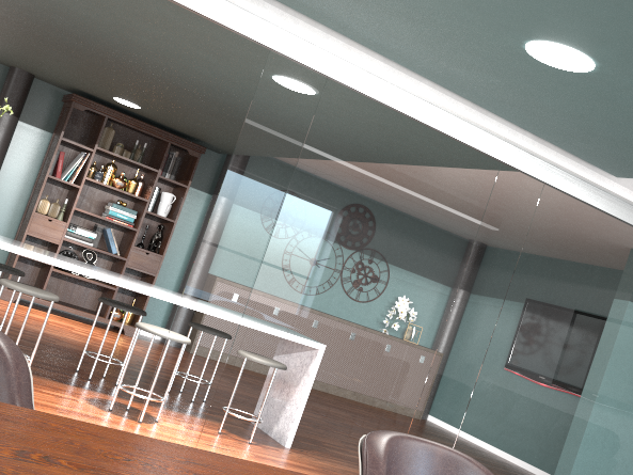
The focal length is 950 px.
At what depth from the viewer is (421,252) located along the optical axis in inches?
171

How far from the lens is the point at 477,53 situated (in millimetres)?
3520

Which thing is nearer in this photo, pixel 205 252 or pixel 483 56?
pixel 483 56

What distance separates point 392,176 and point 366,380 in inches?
36.7

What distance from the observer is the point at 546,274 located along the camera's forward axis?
15.3 feet

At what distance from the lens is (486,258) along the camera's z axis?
450 centimetres

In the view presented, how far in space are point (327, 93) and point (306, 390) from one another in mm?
1292

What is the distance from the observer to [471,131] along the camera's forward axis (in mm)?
4368

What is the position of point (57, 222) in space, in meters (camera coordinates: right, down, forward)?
(-2.37, -0.13, 8.91)

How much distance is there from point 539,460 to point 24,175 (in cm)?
619

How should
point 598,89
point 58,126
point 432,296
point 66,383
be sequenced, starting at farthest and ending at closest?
point 58,126 > point 66,383 > point 432,296 > point 598,89

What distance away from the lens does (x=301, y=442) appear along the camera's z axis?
4.17m

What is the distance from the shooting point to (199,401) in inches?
156

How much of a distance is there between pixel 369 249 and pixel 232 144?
15.9ft

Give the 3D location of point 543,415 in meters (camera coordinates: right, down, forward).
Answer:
(1.16, 0.91, 4.74)

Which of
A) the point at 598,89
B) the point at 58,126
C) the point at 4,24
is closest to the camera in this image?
the point at 598,89

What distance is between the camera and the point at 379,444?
6.50ft

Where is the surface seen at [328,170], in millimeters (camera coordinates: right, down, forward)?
(53, -289, 4103)

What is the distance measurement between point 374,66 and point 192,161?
18.6 feet

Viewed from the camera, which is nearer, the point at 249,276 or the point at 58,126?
the point at 249,276

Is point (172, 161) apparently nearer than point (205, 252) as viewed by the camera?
No

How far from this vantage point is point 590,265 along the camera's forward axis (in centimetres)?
478

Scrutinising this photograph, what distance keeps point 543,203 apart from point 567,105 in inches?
37.4
